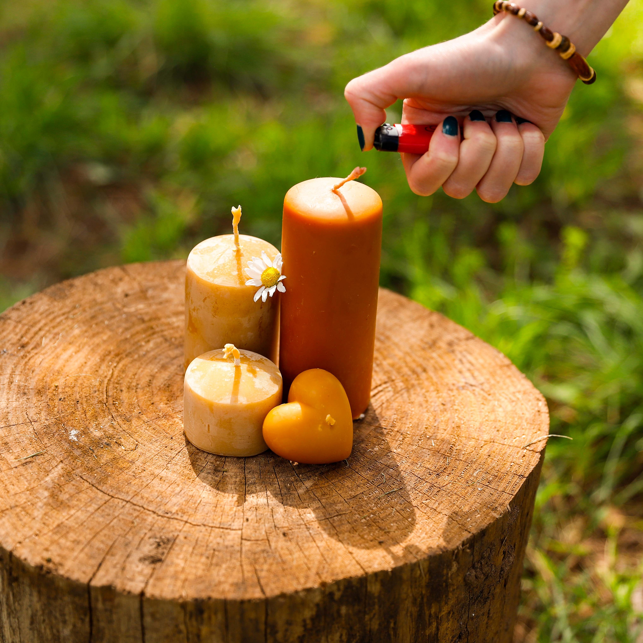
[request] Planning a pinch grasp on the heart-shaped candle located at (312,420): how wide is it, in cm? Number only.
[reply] 4.9
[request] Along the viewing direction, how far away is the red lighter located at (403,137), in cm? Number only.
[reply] 55.0
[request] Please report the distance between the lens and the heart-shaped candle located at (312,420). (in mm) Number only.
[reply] 544
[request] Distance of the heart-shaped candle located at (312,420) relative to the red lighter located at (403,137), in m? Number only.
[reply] 0.153
